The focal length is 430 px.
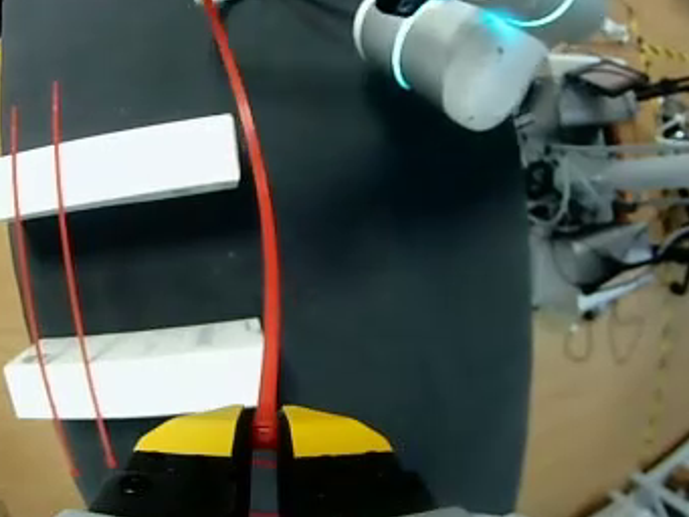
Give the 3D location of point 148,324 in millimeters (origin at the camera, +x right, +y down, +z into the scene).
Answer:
(-228, 81, 464)

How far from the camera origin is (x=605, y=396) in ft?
5.690

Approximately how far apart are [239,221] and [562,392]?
1.725m

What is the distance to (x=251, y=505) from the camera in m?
0.523

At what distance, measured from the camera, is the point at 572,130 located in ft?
3.796

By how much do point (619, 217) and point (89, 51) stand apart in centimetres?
161.7

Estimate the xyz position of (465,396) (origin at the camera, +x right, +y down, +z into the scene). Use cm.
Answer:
(18.0, 20.0, 58.4)

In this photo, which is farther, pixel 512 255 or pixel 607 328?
pixel 607 328

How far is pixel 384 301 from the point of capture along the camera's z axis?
0.536 meters

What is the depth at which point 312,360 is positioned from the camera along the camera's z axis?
20.50 inches

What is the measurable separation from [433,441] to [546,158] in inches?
39.21

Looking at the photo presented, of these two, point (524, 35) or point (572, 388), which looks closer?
point (524, 35)

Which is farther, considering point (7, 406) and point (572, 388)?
point (572, 388)

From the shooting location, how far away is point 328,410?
1.751 feet

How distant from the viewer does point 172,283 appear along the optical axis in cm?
46.8

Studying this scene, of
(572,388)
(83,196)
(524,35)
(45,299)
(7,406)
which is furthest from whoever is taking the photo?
(572,388)

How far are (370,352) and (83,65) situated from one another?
1.674 ft

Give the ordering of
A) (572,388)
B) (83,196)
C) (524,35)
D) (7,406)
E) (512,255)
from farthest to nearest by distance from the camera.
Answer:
1. (572,388)
2. (7,406)
3. (512,255)
4. (83,196)
5. (524,35)

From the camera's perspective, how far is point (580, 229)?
1249 millimetres

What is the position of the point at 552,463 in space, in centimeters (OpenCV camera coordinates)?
(102.4, 97.3, 170.2)

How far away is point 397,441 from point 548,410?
142.0cm

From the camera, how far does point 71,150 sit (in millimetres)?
326

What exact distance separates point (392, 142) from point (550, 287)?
1.058m
